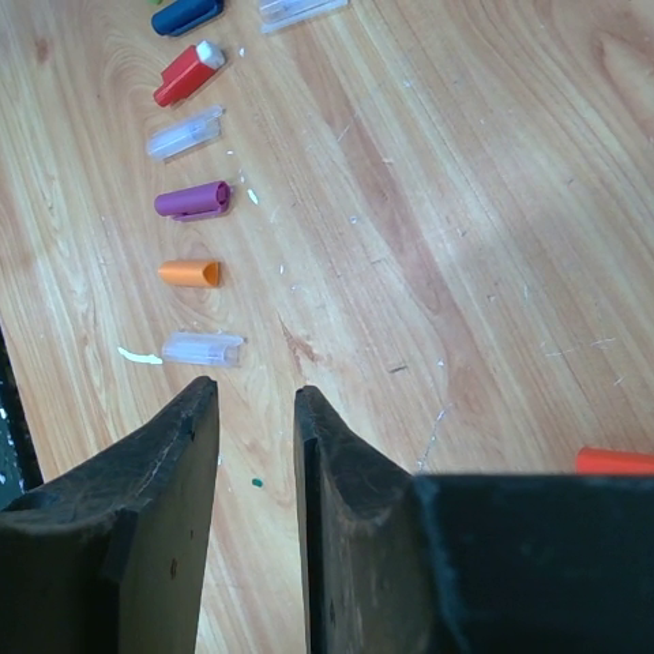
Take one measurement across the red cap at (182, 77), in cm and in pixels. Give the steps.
True span ~ 4.1 cm
Endpoints: (156, 102), (216, 46)
Span in the image = sqrt((216 - 156)**2 + (102 - 46)**2) = 82 px
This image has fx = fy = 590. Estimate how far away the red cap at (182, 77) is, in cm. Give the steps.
Distance = focal length * true span / span in the image = 590 * 4.1 / 82 = 29.5 cm
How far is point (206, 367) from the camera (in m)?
0.286
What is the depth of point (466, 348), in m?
0.218
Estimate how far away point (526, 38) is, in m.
0.207
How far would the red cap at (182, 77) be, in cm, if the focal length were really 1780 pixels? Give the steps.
Distance = focal length * true span / span in the image = 1780 * 4.1 / 82 = 89.0 cm
